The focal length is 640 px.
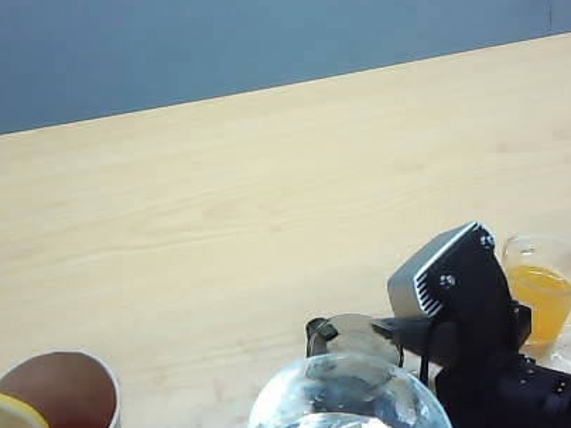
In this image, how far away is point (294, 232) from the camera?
564 millimetres

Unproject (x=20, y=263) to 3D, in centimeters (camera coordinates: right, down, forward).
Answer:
(-22.1, 4.1, 53.1)

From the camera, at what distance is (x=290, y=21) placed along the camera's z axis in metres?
1.702

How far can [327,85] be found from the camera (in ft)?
2.486

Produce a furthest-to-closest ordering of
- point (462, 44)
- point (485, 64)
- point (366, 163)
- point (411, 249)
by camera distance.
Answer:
point (462, 44)
point (485, 64)
point (366, 163)
point (411, 249)

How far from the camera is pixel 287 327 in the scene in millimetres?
483

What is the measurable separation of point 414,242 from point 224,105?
28.6 centimetres

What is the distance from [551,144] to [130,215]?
42.8 cm

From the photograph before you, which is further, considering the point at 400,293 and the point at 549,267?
the point at 549,267

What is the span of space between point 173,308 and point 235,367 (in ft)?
0.249

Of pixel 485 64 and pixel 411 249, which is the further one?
pixel 485 64

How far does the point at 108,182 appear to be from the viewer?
24.21 inches

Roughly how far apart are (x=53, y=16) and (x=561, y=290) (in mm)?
1329

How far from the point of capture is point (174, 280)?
51.9 centimetres

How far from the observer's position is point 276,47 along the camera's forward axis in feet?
5.662

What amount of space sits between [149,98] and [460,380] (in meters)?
1.456

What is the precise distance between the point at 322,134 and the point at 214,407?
34.1 centimetres

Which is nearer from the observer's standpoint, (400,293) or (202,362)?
(400,293)

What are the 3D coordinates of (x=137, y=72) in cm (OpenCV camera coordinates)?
(-36.8, -35.1, 161.0)

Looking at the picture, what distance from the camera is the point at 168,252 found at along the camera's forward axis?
54.4cm

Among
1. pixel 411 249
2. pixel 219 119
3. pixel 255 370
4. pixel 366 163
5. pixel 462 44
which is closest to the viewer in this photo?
pixel 255 370

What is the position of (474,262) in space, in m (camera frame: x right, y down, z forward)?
(0.095, 0.024, 0.326)

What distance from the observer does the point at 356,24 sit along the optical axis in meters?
1.812
